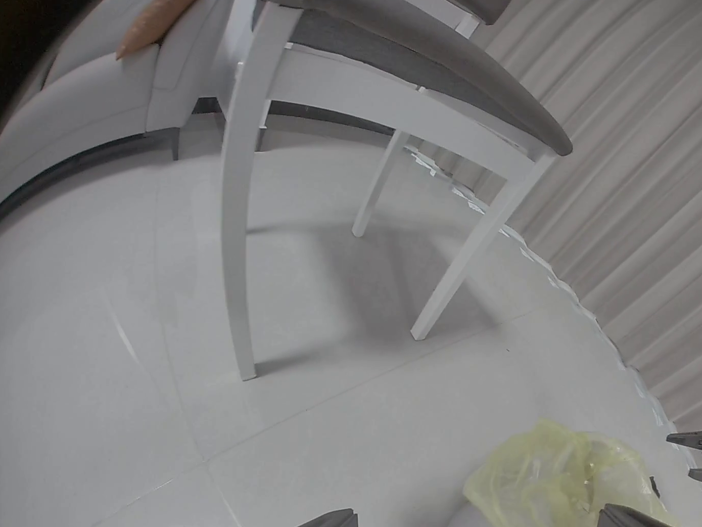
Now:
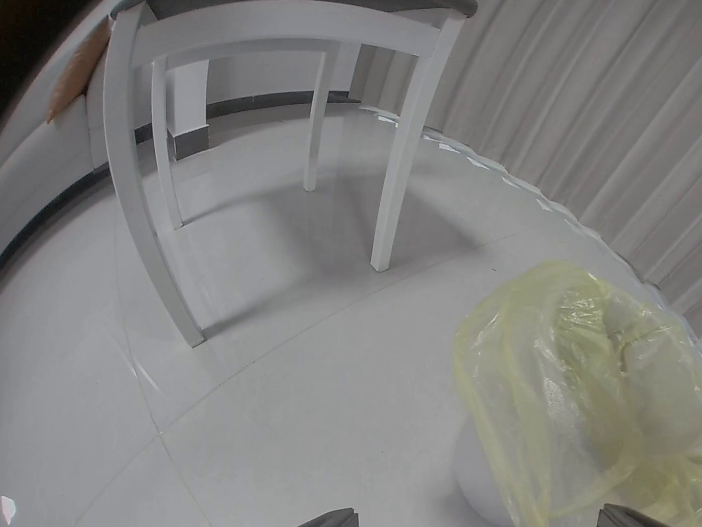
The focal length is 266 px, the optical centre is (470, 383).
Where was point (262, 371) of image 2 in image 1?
[313, 421]
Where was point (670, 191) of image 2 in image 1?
[666, 290]
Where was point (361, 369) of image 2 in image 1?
[400, 433]
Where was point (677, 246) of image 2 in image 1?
[663, 339]
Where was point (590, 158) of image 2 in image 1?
[602, 248]
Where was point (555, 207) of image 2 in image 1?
[561, 285]
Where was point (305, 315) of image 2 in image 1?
[353, 372]
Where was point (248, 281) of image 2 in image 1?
[300, 324]
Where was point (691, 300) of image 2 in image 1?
[667, 387]
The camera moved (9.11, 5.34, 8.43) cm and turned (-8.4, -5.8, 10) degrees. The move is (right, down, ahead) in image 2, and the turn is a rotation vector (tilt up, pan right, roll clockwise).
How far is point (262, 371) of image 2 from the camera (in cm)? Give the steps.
Same point in image 1: (313, 421)
Lens distortion: too large to triangulate
Depth by eye ≈ 29.6 cm
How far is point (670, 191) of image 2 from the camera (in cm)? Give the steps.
Same point in image 1: (666, 290)
Lens distortion: too large to triangulate
Depth by eye ≈ 77.8 cm
